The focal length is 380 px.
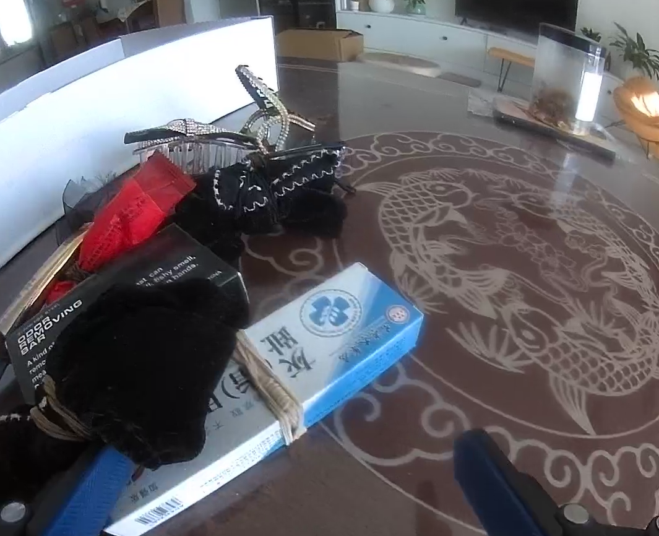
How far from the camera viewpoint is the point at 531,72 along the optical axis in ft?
6.895

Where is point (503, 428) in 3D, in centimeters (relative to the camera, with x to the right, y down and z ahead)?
(7.4, 6.3, 13.6)

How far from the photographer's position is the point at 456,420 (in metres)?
0.140

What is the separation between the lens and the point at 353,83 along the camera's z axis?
46.6cm

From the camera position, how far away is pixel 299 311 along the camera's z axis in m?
0.150

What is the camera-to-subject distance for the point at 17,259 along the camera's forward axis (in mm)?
222

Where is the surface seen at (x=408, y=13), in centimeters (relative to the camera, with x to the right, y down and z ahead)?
(65.2, -200.1, 244.8)

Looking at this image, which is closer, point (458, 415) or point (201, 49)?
point (458, 415)

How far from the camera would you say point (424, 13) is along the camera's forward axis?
2.409m

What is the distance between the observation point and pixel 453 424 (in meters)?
0.139

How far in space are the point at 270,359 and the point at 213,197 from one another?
0.323 feet

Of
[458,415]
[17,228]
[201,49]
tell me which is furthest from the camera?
[201,49]

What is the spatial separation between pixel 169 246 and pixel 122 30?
15.068 ft

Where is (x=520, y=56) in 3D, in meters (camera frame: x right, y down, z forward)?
(1.291, -1.448, 2.039)

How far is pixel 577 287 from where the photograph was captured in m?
0.197

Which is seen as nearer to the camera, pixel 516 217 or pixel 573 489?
pixel 573 489

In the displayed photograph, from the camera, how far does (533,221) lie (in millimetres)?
242

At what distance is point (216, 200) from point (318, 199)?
5.5 cm

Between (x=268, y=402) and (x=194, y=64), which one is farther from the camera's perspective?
(x=194, y=64)

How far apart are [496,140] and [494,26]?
2.699m

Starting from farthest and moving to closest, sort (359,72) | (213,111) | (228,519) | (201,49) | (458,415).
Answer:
1. (359,72)
2. (213,111)
3. (201,49)
4. (458,415)
5. (228,519)

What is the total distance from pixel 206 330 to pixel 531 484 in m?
0.094

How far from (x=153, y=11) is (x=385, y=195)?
447.9cm
